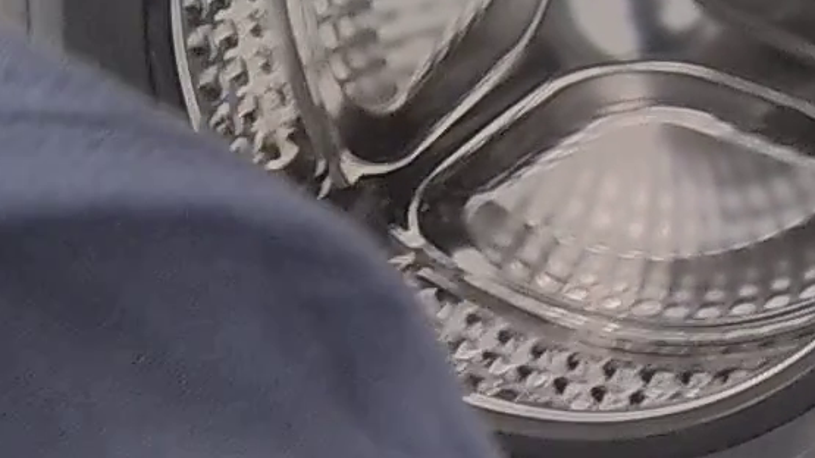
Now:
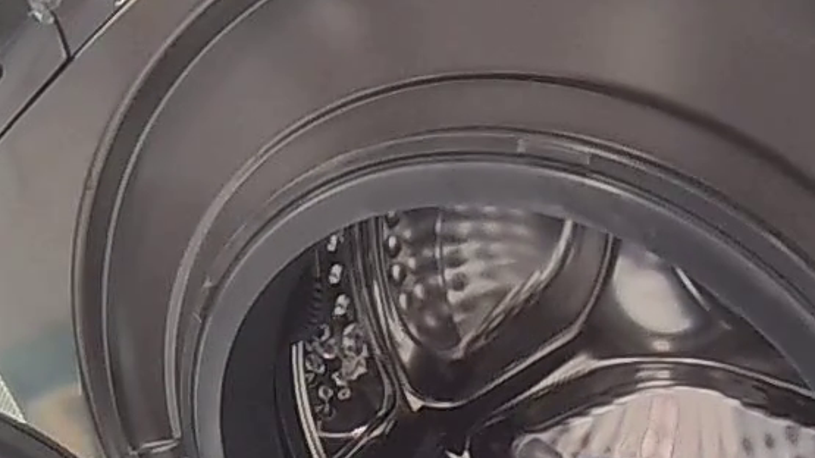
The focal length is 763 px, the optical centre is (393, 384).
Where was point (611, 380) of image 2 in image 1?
[571, 108]
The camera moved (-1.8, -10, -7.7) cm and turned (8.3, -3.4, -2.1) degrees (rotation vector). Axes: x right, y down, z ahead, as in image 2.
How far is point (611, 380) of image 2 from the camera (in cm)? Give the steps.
Same point in image 1: (571, 108)
Lens distortion: too large to triangulate
Estimated depth: about 56.1 cm
